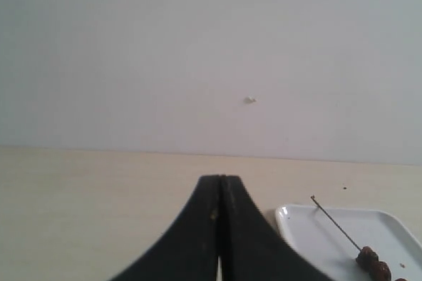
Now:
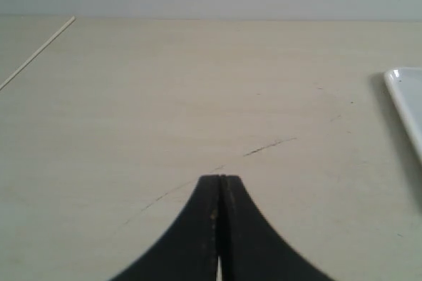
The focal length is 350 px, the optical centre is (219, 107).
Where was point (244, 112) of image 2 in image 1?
hidden
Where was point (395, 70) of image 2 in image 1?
[284, 208]
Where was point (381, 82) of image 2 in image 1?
[273, 219]
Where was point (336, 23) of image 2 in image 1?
[236, 160]
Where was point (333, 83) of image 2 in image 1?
hidden
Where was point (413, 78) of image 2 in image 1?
[299, 215]
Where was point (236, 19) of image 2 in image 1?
[146, 153]
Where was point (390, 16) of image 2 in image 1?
[280, 156]
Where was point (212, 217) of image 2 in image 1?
on the gripper
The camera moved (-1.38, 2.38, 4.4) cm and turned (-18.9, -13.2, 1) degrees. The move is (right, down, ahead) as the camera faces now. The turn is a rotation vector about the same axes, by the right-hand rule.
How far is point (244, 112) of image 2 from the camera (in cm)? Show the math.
In image 1: hidden, so can't triangulate
Depth by eye ≈ 43.9 cm
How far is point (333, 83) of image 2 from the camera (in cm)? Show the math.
In image 1: hidden, so can't triangulate
Depth by eye ≈ 48.5 cm
